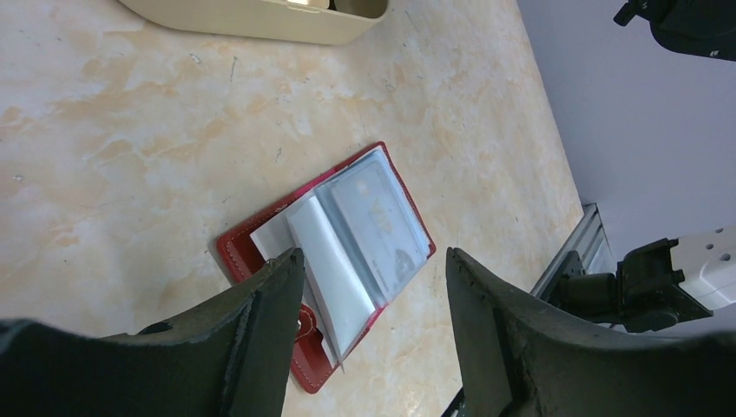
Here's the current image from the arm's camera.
Please tell me whether the point at (614,159) or the point at (404,213) is farther from the camera. Answer in a sentence.
Comparing the point at (614,159) with the point at (404,213), the object at greater depth is the point at (614,159).
What's the spatial distance between the point at (618,124) and the point at (415,79)? (in meters) Answer in a sentence.
The vector from the point at (618,124) to the point at (415,79) has a length of 0.503 m.
So how far away from us is the point at (415,79) in this picture? (in meters) Answer in a sentence.
From the lens, the point at (415,79) is about 0.365 m away.
Quick one: the point at (211,395) or the point at (634,135), which is farther out from the camera? Answer in a sentence.
Looking at the point at (634,135) and the point at (211,395), the one further back is the point at (634,135).
What's the depth of the point at (618,124) in this frame? (in meters) Answer in a sentence.
The camera sees the point at (618,124) at a depth of 0.668 m.
Estimate the camera's range to the point at (709,254). (in meters) Answer in a sentence.
In camera coordinates, the point at (709,254) has a depth of 0.371 m.
Now find how far the point at (634,135) is from the point at (614,159). (in meters) Answer in a sentence.
The straight-line distance between the point at (614,159) and the point at (634,135) is 0.052 m.
